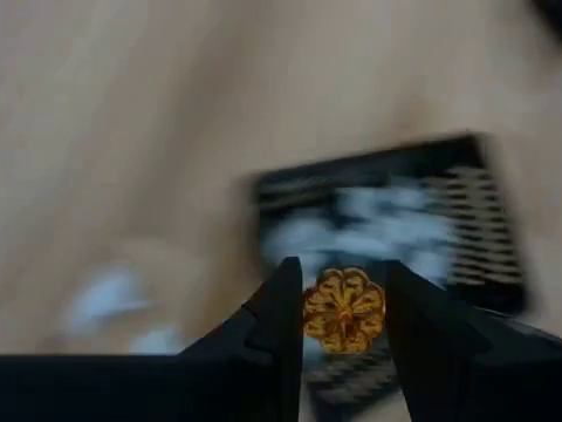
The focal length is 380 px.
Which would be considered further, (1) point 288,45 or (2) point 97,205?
(1) point 288,45

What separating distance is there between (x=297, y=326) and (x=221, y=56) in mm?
189

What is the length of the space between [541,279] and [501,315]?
111 millimetres

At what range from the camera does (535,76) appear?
329 millimetres

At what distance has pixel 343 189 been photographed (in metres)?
0.22

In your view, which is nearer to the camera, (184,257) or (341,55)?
(184,257)

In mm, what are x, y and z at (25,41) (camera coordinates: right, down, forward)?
(-120, -80, 192)

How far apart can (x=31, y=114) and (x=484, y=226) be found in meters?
0.25

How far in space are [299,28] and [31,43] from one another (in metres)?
0.15

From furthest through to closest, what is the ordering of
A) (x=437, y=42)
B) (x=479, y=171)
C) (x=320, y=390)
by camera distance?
(x=437, y=42) → (x=479, y=171) → (x=320, y=390)

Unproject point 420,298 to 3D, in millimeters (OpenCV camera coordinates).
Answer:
(30, 19, 78)

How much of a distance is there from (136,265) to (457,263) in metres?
0.19

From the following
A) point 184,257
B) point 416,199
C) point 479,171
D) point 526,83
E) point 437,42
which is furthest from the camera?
point 526,83

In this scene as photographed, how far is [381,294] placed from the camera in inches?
3.82

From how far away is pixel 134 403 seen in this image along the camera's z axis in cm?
3.7

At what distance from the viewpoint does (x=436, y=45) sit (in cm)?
28.9

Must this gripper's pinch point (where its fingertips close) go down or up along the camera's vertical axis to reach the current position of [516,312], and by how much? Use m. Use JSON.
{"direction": "down", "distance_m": 0.039}

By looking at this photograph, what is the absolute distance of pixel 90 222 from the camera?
18.7 centimetres

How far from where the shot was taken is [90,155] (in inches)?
7.56

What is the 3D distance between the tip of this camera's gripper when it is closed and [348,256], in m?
0.11

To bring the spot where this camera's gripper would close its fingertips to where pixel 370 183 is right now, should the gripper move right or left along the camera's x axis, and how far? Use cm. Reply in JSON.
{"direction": "right", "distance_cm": 3.4}

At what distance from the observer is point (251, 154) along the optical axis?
22.0 centimetres

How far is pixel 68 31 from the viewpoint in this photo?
19.9cm

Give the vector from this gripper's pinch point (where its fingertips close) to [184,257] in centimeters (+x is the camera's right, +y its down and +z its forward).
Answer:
(-7.0, 0.3, 9.0)

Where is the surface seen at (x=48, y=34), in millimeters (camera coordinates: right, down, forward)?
(-112, -86, 196)

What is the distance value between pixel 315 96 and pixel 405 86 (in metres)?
0.08
